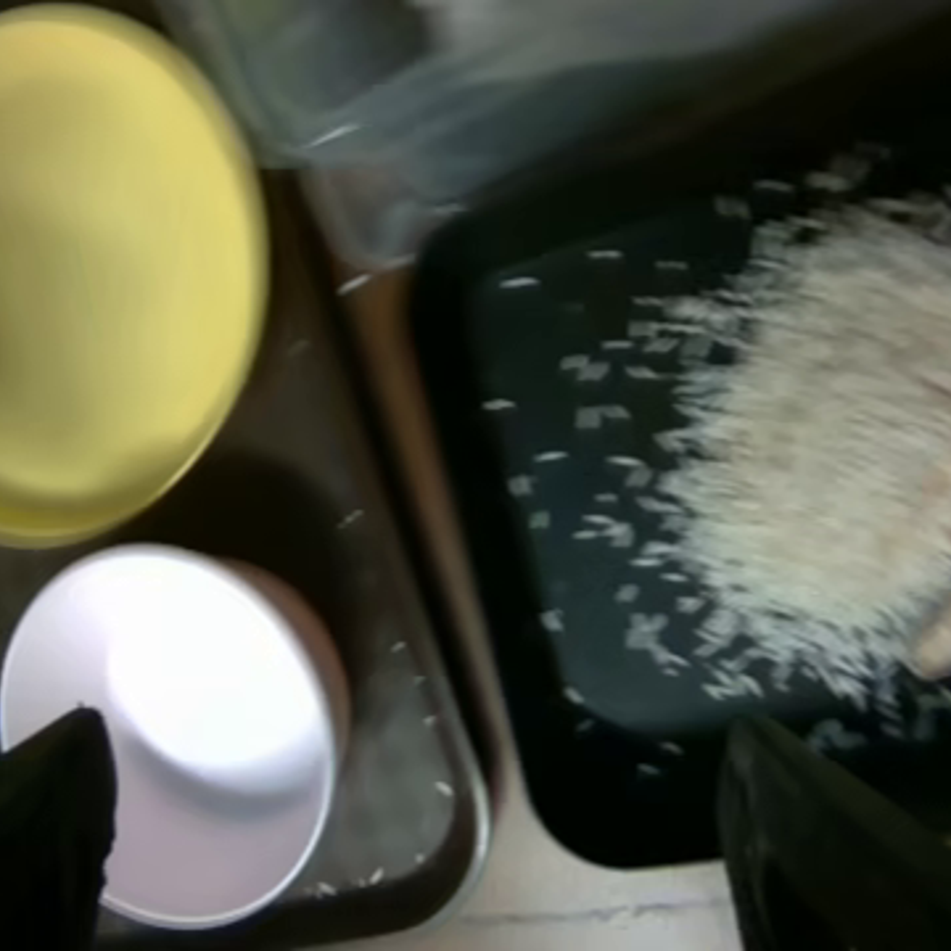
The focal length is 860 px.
Which border of the image, right or left, is farther from the white bowl at [170, 637]? Answer in JSON.
Answer:
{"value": "right"}
If every pixel's x were replaced by width minus x, which side would the yellow plate at [48, 260] land on, right or left? Answer in JSON.
Answer:
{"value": "right"}
